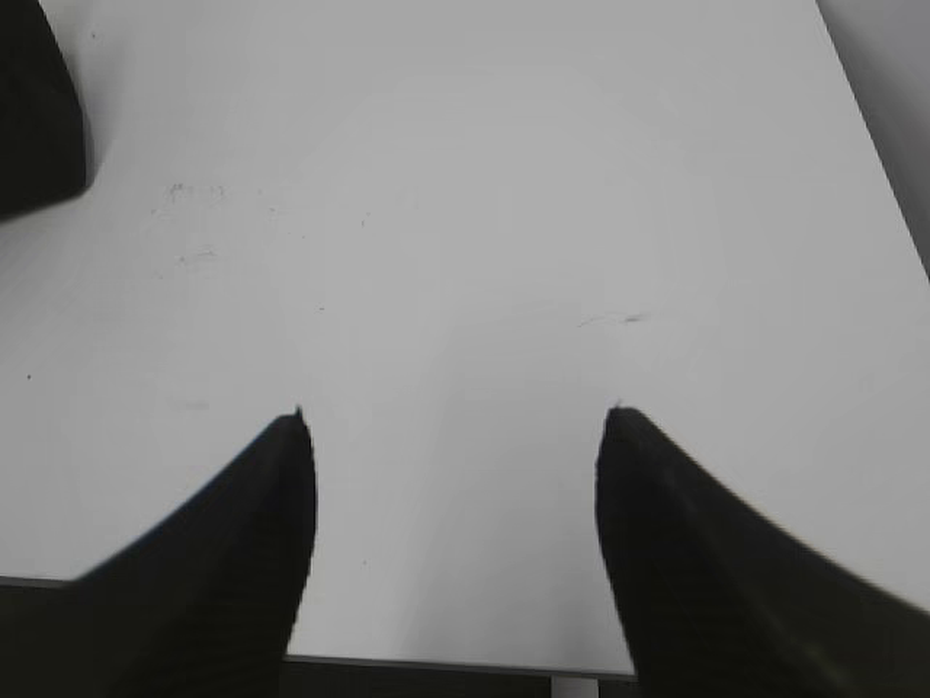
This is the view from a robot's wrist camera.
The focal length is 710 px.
If I want the fingers aimed exactly at the bag at pixel (37, 109), how do I shift them without going forward (millimetres)? Positive means left and down. 227, -16
Given the gripper's current pointing direction, how far ahead of the fingertips is the bag at pixel (37, 109) (millimetres)? 314
